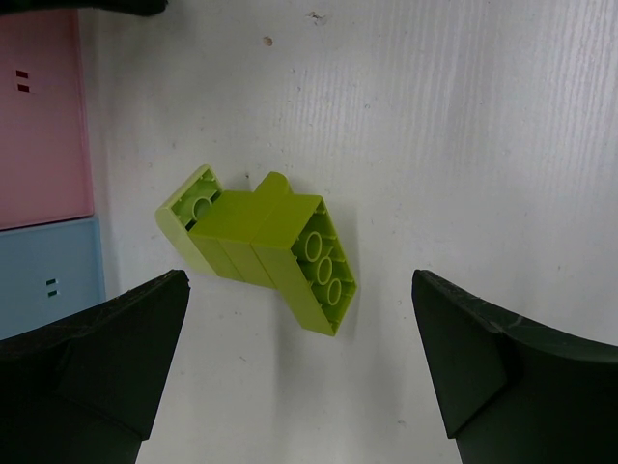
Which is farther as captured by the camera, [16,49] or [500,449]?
[16,49]

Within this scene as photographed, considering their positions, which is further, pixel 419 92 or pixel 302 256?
pixel 419 92

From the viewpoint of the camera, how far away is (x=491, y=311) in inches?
3.84

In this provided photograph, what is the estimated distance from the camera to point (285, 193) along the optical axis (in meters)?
0.17

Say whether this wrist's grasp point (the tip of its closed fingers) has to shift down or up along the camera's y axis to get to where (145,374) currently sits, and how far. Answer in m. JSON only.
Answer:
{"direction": "down", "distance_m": 0.026}

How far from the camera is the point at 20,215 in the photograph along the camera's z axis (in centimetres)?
19.3

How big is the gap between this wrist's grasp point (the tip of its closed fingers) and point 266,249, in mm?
17

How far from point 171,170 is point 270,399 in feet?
0.49

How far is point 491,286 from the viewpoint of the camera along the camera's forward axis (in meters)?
0.19

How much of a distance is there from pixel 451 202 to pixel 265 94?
0.11m

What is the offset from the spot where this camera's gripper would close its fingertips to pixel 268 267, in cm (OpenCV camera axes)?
(-1.2, -0.4, 1.0)

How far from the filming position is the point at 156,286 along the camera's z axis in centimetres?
12.6

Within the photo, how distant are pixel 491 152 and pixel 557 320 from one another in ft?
0.29

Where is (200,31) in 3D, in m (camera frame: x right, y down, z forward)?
(-0.060, -0.111, 0.202)

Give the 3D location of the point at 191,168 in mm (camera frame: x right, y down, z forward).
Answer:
(-69, -39, 217)

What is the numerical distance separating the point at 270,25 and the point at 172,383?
0.733 ft

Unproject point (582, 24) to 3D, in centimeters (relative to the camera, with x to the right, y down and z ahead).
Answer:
(11.6, -9.1, 16.0)

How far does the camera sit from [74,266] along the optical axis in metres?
0.23

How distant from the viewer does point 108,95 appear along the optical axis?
22.2cm

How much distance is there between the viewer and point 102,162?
9.12 inches

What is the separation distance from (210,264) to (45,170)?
111 mm

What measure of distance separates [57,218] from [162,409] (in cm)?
14.0

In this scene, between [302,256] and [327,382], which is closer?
[302,256]

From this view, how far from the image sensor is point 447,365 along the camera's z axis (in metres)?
0.11

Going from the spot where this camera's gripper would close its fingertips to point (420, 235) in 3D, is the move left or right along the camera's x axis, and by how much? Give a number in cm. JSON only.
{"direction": "right", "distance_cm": 6.1}

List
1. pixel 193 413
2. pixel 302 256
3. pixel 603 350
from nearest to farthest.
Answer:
pixel 603 350
pixel 302 256
pixel 193 413

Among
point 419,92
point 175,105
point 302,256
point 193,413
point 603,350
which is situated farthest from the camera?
point 193,413
